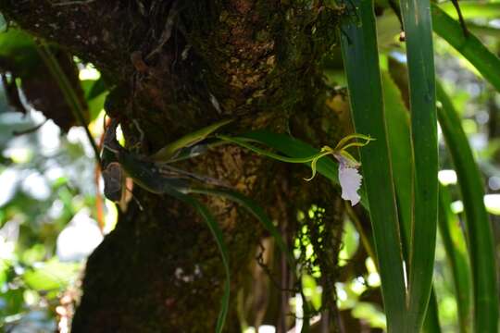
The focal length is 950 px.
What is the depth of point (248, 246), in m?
0.941
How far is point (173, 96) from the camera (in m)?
0.780
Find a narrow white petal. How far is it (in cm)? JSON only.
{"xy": [350, 183], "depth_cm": 68.6}
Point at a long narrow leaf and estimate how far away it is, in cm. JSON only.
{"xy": [400, 150], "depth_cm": 84.3}
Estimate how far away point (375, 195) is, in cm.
69.4
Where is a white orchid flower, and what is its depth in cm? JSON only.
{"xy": [345, 166], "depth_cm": 69.3}
